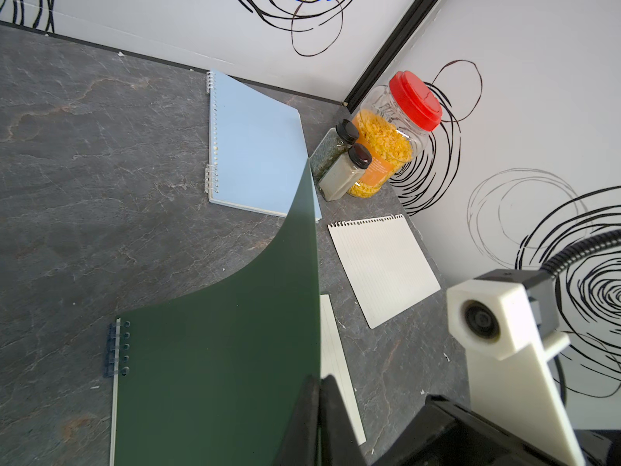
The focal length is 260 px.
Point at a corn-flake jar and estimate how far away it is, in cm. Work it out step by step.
Position in the image: (396, 119)
Edges: (360, 109), (407, 161)
Size in pixels = sqrt((407 - 360)^2 + (161 - 109)^2) = 70 px
Physical size: about 12.5 cm
Distance from the camera = focal length * physical size / size in pixels = 260 * 12.5 / 70 = 46.4 cm
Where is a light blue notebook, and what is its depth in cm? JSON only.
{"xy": [257, 149], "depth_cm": 45.0}
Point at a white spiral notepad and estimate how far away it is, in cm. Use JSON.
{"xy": [386, 266], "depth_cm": 51.1}
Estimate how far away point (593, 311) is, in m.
0.49
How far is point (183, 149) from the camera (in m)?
0.38
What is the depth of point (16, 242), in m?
0.23
